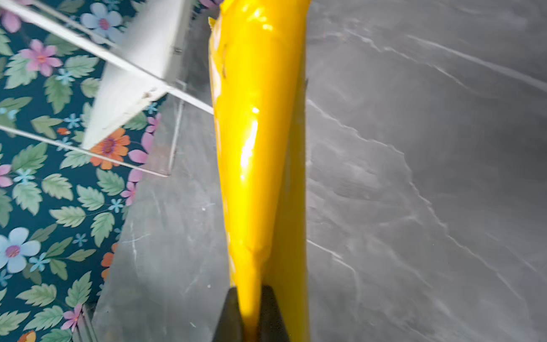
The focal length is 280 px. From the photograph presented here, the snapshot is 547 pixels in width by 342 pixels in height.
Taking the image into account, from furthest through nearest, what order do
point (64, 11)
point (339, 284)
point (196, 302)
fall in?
point (64, 11)
point (196, 302)
point (339, 284)

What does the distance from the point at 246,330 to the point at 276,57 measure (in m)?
0.064

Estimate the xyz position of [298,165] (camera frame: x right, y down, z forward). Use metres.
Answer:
(0.007, -0.002, 0.081)

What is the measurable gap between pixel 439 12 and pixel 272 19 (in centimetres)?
27.3

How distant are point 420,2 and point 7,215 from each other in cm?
79.0

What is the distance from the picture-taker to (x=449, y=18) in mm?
255

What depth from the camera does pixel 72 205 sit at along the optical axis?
631 millimetres

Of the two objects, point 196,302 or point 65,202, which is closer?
point 196,302

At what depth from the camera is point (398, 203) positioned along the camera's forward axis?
250 mm

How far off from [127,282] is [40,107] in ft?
1.305

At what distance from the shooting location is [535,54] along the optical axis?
0.690 ft

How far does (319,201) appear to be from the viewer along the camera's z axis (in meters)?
0.301

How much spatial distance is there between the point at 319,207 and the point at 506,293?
0.146m

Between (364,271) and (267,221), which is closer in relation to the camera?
(267,221)

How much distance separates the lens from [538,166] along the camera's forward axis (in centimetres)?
19.8

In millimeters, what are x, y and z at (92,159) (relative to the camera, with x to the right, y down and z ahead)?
(-439, -27, 644)

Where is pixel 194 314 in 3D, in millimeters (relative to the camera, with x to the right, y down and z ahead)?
(-107, 178, 389)

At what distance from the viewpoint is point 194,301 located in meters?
0.396

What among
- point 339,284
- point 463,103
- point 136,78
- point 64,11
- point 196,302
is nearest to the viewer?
point 463,103

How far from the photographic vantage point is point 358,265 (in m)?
0.260

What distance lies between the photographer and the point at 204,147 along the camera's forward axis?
48.1 centimetres

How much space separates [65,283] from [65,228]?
122mm

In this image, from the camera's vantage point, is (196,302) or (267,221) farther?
(196,302)
